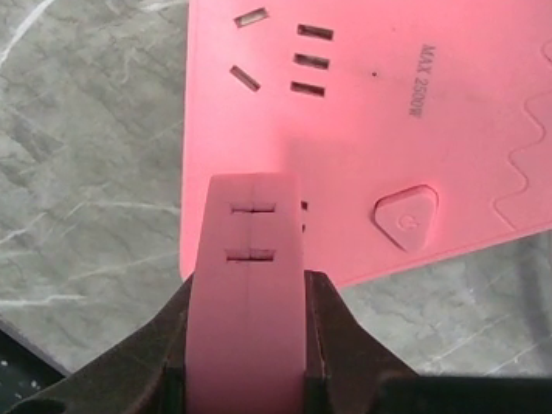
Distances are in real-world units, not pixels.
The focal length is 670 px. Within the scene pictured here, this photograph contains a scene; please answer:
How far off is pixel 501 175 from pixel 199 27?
73 mm

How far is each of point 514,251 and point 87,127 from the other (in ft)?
0.481

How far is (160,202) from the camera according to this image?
204mm

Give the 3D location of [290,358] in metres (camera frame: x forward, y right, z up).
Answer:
(0.096, 0.002, -0.022)

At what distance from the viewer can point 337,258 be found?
6.51 inches

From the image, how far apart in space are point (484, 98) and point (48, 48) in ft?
0.362

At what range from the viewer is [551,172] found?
0.462ft

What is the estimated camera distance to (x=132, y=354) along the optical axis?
0.316ft

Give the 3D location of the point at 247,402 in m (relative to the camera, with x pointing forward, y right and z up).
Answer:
(0.093, -0.004, -0.027)

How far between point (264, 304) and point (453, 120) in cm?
6.3

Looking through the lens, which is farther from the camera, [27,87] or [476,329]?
[476,329]

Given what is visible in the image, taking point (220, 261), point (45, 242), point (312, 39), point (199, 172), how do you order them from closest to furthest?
point (220, 261)
point (312, 39)
point (199, 172)
point (45, 242)

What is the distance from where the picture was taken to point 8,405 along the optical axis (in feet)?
0.797

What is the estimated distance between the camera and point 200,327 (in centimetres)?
10.0

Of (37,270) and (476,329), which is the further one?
(476,329)

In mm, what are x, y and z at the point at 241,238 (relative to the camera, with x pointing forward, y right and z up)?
(116, -6, -5)

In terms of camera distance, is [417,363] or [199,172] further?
[417,363]

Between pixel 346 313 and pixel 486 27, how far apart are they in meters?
0.063

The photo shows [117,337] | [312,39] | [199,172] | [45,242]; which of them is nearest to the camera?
[312,39]

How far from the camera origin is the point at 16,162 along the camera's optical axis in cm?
19.2

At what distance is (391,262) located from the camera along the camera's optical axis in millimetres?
162

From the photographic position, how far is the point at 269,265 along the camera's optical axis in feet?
0.363

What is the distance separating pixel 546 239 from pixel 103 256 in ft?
0.489
